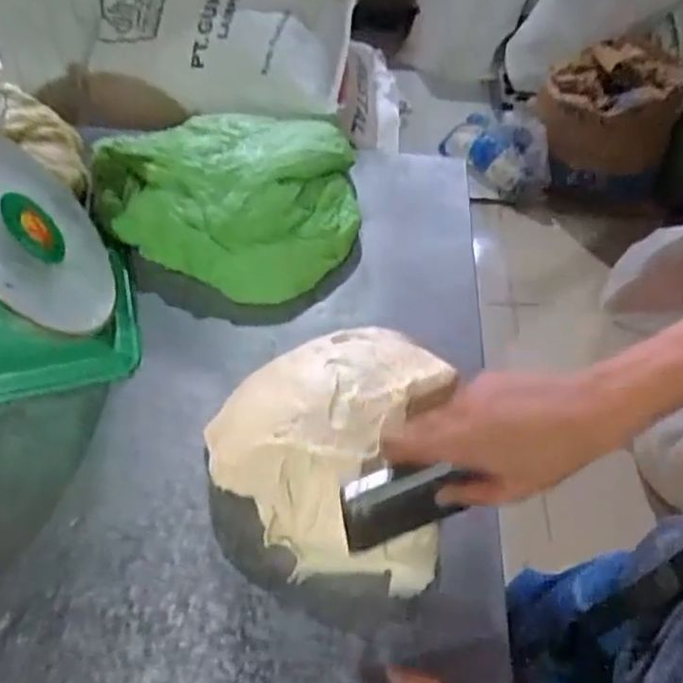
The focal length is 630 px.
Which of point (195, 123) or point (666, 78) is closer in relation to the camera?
point (195, 123)

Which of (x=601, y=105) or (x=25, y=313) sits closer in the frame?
(x=25, y=313)

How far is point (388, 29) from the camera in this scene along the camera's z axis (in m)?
1.918

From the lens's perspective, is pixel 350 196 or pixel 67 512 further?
pixel 350 196

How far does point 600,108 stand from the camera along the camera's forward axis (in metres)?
1.628

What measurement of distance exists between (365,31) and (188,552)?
1737 mm

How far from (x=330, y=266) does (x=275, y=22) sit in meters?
0.329

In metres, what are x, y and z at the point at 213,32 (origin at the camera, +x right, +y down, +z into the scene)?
(-0.158, -0.379, 0.778)

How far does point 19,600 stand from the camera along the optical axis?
1.580 feet

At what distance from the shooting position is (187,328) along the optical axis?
63.3 centimetres

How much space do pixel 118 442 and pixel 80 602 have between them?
133mm

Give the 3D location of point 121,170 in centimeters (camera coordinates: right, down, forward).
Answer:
(-23.3, -18.1, 66.9)

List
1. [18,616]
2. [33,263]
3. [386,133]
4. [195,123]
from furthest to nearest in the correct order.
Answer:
[386,133] > [195,123] > [33,263] > [18,616]

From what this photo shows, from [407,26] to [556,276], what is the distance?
0.910 meters

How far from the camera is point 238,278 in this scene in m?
0.644

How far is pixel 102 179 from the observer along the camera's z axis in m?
0.683

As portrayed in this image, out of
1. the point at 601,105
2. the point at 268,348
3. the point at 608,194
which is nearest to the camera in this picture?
the point at 268,348

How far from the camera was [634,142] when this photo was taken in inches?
67.07

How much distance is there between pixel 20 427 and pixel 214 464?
0.624 feet

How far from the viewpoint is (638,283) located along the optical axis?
4.554 ft

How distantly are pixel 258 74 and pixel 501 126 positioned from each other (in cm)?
122.9

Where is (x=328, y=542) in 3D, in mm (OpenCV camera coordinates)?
(-11, 160, 504)

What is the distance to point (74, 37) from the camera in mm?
830
